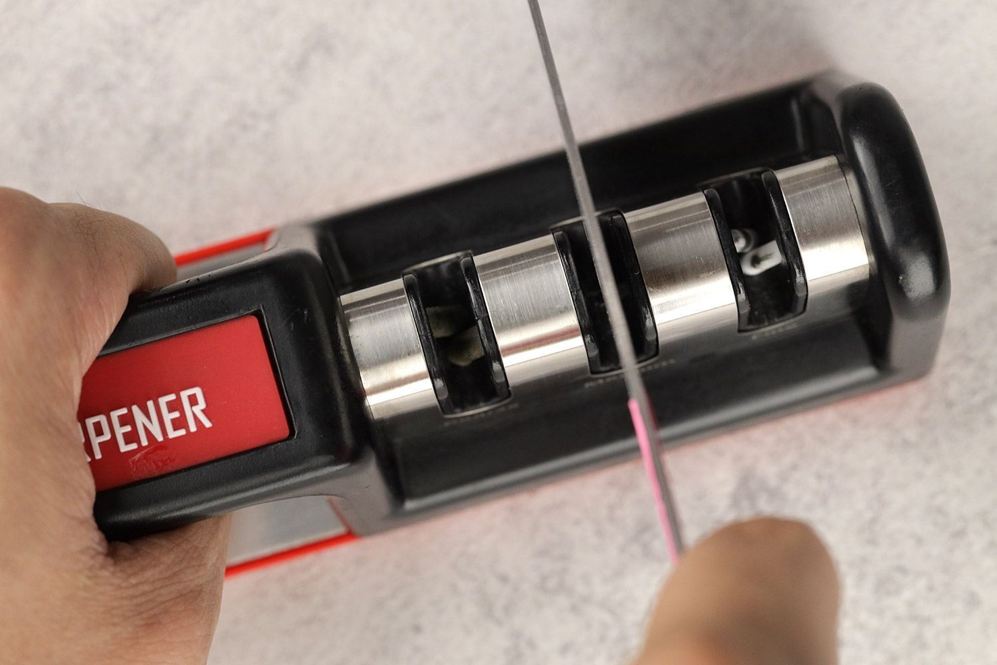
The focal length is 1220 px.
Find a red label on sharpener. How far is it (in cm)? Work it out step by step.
Position in the image: (181, 403)
Endpoints: (81, 437), (272, 369)
Apparent span = sqrt((272 - 81)^2 + (437 - 369)^2) = 203 px
Actual span ≈ 3.1 cm
Distance from the camera = focal length * actual span / apparent span = 1220 * 3.1 / 203 = 18.6 cm
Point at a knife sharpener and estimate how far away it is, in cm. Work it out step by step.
Position in the image: (522, 325)
Endpoints: (85, 445), (934, 205)
Apparent span = sqrt((934 - 85)^2 + (445 - 205)^2) = 882 px
Actual span ≈ 14.5 cm
Distance from the camera = focal length * actual span / apparent span = 1220 * 14.5 / 882 = 20.1 cm
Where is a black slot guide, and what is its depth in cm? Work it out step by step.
Position in the image: (759, 247)
Endpoints: (739, 173), (777, 321)
Apparent span = sqrt((777 - 739)^2 + (321 - 173)^2) = 153 px
Actual span ≈ 2.6 cm
Distance from the camera = focal length * actual span / apparent span = 1220 * 2.6 / 153 = 20.7 cm
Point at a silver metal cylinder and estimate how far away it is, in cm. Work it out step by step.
Position in the image: (825, 235)
Endpoints: (811, 163), (841, 312)
Apparent span = sqrt((841 - 811)^2 + (312 - 163)^2) = 152 px
Actual span ≈ 2.5 cm
Distance from the camera = focal length * actual span / apparent span = 1220 * 2.5 / 152 = 20.1 cm
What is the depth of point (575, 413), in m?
0.221
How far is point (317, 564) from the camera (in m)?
0.236
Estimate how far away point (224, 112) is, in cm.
23.8
